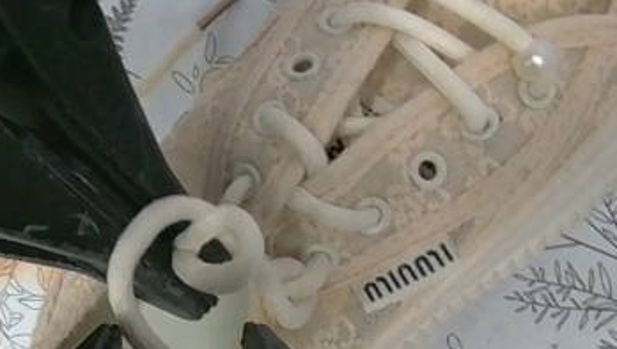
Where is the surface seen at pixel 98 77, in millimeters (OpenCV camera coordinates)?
(-35, -16, 125)

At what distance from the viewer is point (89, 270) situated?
0.163m

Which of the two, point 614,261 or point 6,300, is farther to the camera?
point 6,300

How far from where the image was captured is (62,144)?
12.6 centimetres

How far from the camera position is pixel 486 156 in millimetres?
184

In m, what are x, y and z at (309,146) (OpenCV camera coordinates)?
(-0.001, -0.006, 0.174)

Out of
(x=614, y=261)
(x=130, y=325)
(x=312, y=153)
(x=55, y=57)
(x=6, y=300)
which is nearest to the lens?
(x=55, y=57)

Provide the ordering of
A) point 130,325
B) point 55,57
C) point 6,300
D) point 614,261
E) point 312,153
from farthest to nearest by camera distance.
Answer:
1. point 6,300
2. point 614,261
3. point 312,153
4. point 130,325
5. point 55,57

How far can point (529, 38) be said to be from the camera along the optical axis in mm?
182

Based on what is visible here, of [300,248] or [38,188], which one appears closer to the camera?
[38,188]

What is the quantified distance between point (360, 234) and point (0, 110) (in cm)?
9.2

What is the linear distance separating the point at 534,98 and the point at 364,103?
0.038 metres

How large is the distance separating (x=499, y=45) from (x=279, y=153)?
0.056 metres

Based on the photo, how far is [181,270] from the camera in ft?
0.488

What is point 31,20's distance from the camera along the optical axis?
0.107 m

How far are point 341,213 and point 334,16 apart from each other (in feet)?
0.164

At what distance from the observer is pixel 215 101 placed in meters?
0.189

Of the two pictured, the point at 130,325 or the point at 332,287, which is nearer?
the point at 130,325

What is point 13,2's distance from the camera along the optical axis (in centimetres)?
10.1

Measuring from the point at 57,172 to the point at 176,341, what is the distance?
6.6 centimetres

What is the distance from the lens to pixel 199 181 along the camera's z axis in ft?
0.590

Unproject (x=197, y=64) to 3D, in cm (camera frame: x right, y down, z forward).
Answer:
(-3.8, -3.7, 26.3)

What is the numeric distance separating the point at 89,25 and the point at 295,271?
0.256ft
